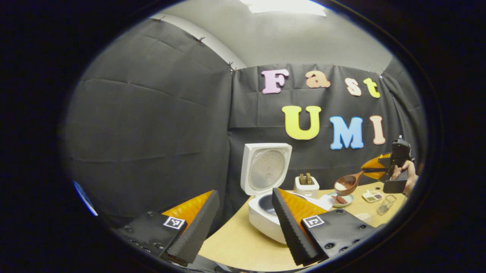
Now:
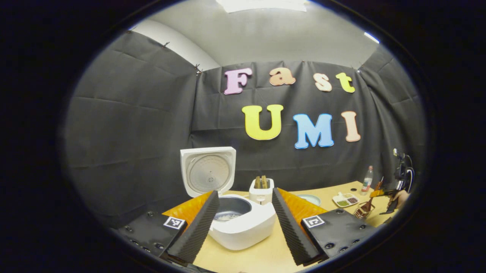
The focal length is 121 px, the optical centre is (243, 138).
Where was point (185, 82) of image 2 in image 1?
[221, 79]
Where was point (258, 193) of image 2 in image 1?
[306, 189]
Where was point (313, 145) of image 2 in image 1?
[346, 146]
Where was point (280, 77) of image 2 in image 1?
[315, 80]
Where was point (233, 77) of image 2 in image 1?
[270, 77]
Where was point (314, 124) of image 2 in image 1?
[348, 126]
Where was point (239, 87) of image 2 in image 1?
[277, 87]
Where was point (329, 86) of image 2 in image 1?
[359, 91]
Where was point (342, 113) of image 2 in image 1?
[371, 117]
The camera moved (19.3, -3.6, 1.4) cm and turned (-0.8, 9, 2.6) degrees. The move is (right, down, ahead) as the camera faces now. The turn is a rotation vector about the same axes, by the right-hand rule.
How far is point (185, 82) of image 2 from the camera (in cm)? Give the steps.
Same point in image 1: (221, 79)
Lens distortion: too large to triangulate
Depth ≈ 109.2 cm
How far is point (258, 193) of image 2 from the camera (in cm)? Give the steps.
Same point in image 1: (306, 189)
Lens distortion: too large to triangulate
Depth ≈ 57.9 cm
